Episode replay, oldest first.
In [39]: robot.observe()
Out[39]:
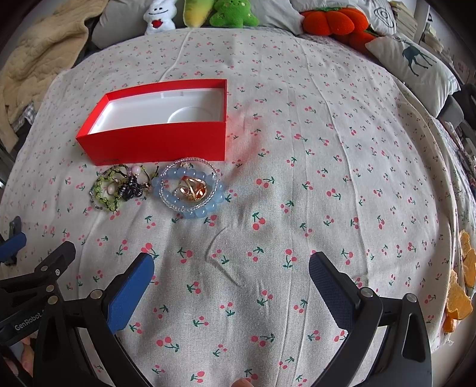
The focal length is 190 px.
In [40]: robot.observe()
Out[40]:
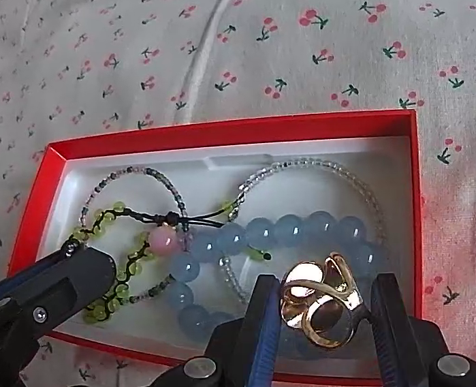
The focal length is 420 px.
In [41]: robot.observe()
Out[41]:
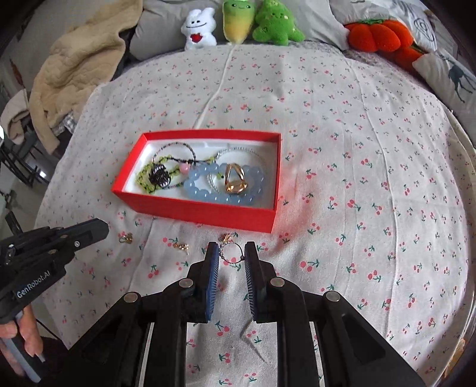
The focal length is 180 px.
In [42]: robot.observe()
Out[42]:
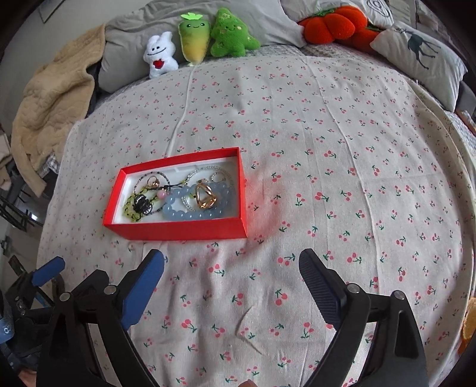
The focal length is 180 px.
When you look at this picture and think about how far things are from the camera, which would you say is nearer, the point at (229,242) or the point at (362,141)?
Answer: the point at (229,242)
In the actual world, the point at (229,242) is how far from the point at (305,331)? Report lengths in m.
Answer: roughly 0.136 metres
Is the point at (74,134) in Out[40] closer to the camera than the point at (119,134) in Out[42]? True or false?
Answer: true
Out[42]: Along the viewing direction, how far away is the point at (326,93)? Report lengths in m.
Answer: roughly 0.318 metres
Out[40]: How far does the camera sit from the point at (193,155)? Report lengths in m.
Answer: roughly 0.183 metres
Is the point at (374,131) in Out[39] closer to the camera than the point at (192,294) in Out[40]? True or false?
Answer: false
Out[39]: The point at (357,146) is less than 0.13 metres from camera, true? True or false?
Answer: false
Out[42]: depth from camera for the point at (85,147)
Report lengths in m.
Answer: roughly 0.451 metres
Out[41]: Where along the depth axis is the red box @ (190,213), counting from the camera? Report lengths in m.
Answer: roughly 0.184 metres
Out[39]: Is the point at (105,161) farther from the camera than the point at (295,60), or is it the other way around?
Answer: the point at (295,60)
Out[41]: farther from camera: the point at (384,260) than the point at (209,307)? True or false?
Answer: true
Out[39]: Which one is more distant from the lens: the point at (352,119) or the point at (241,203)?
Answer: the point at (352,119)
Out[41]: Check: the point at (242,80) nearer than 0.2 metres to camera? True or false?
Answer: false
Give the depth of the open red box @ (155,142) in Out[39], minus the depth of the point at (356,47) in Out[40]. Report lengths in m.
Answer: -0.037 metres
